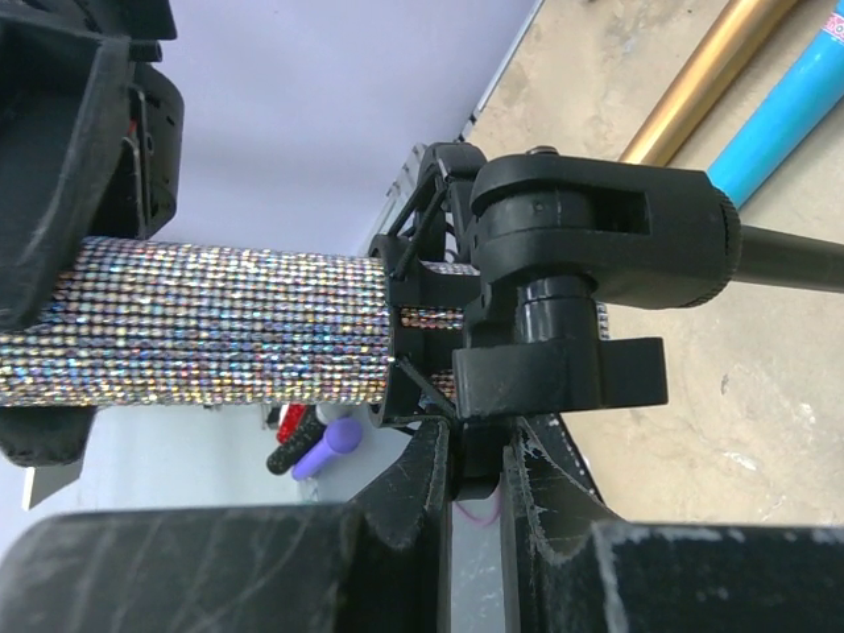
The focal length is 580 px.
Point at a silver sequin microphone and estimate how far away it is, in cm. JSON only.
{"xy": [180, 323], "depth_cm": 12.3}
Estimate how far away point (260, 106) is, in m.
0.667
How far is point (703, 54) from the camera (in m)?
0.386
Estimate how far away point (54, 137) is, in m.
0.127
